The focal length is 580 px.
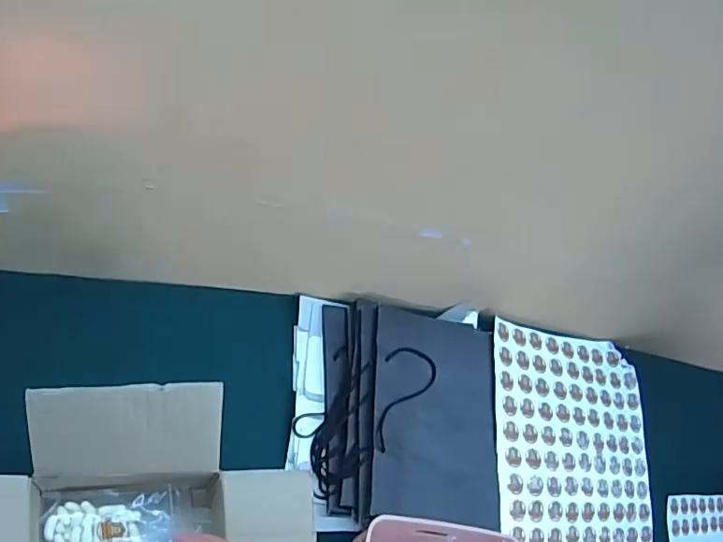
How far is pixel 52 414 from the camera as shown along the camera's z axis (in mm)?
466

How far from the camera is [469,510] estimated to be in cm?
71.3

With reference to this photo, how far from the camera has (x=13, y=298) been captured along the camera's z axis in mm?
652

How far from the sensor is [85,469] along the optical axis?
1.612 feet

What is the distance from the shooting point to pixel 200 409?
524 mm

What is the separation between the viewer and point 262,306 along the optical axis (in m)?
0.80

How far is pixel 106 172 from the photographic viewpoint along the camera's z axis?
1.905 feet

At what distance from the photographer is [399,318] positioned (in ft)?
2.65

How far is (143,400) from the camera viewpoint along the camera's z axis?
0.50 m
